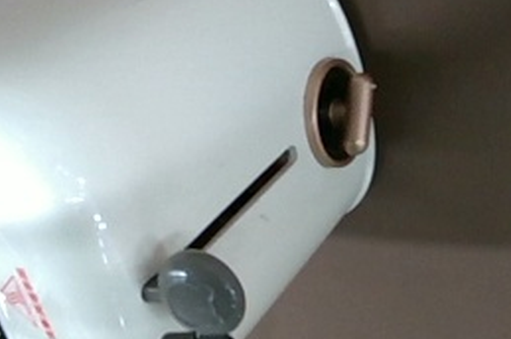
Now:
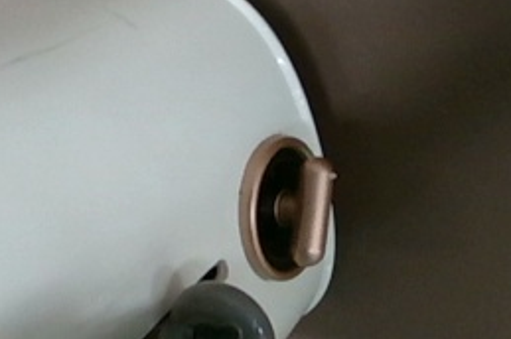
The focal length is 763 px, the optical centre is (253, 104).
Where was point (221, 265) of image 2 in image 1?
[292, 150]
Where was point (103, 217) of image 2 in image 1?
[213, 108]
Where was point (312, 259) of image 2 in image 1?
[359, 148]
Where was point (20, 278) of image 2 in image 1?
[163, 143]
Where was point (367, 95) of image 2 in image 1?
[399, 29]
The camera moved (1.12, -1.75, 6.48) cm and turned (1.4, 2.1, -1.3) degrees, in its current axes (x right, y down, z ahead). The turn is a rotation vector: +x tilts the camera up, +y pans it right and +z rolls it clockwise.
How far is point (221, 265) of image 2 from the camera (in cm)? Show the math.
Match in image 1: (292, 150)
Lens distortion: small
Corrected for the turn = (292, 150) rotated by (-1.4, -2.1, 1.3) degrees = (263, 169)
Parallax in y = 169 − 265 = -96 px
Pixels from centre = 169 − 104 = 65 px
Depth = (focal length × move down − pixels from centre × move ahead) / parallax = (763 × (-1.75) − 65 × 6.48) / (-96) = (-1335.25 − 421.2) / (-96) = -1756.45 / (-96) = 18.3 cm
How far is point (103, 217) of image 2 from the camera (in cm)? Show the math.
Match in image 1: (213, 108)
Lens distortion: small
Corrected for the turn = (213, 108) rotated by (-1.4, -2.1, 1.3) degrees = (185, 125)
Parallax in y = 125 − 217 = -92 px
Pixels from centre = 125 − 104 = 21 px
Depth = (focal length × move down − pixels from centre × move ahead) / parallax = (763 × (-1.75) − 21 × 6.48) / (-92) = (-1335.25 − 136.08) / (-92) = -1471.33 / (-92) = 16.0 cm
